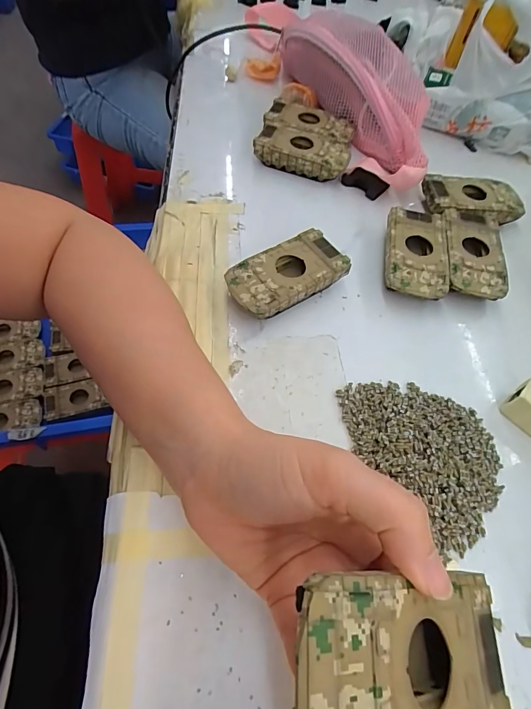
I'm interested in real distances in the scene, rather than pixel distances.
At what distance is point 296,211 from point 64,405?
16.08 inches

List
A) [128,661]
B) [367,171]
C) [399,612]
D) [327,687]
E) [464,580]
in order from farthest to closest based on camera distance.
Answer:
[367,171] > [128,661] > [464,580] > [399,612] > [327,687]

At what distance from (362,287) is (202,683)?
0.939 feet

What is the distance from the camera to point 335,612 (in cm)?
11.0

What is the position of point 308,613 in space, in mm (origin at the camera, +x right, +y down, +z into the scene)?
(12, 72, 106)

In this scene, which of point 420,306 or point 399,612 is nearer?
point 399,612

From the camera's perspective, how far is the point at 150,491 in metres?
0.226

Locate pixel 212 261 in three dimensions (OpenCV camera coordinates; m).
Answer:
(-0.046, -0.081, 0.330)

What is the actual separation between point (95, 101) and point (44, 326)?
0.542m

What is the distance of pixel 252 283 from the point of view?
294 millimetres

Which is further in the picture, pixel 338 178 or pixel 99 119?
pixel 99 119

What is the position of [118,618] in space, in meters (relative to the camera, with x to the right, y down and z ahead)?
(-0.077, 0.138, 0.199)

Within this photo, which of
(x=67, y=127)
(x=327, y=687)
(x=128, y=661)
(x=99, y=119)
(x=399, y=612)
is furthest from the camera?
(x=67, y=127)

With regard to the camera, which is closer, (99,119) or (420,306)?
(420,306)

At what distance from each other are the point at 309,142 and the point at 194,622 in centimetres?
42.6

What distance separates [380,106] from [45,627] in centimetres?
59.5

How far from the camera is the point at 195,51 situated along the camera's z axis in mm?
503

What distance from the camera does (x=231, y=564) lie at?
176 millimetres

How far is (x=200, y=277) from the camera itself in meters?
0.316

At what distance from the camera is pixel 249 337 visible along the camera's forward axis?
0.293 meters

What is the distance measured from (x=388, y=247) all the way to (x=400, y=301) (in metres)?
0.049

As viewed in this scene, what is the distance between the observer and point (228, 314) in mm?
309

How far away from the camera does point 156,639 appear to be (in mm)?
194
